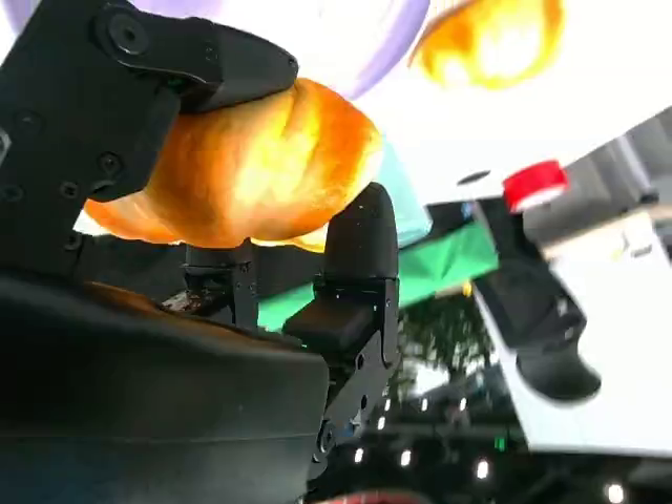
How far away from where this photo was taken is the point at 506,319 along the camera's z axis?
127.3 centimetres

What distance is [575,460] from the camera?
307.9 cm

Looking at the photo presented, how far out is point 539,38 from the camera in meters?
0.249

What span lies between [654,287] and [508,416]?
123.70 inches

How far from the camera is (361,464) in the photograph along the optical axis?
471.4 cm

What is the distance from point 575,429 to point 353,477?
3.342 m

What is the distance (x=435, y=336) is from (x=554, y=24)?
413.6 cm

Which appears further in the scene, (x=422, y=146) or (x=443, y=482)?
(x=443, y=482)

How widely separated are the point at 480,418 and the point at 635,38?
4.696 metres

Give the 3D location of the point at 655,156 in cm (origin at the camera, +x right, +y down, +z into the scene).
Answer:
(109.0, -33.9, 139.1)

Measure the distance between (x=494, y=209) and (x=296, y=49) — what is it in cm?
116.7

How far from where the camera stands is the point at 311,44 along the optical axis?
9.79 inches

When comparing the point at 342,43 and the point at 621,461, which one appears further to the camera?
the point at 621,461

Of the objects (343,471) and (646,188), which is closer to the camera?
(646,188)

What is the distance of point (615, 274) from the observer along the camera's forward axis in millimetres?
1677

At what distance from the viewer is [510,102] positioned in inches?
15.98

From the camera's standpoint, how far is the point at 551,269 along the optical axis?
4.321 feet

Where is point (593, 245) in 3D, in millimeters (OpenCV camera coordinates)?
(942, -39, 1495)

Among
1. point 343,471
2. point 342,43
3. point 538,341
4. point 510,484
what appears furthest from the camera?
point 343,471

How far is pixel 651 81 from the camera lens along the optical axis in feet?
1.462

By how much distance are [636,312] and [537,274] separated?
70.8cm

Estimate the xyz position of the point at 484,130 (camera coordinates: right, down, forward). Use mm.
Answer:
(165, -140, 458)

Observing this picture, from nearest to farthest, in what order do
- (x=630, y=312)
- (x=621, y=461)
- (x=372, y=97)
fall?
(x=372, y=97) → (x=630, y=312) → (x=621, y=461)
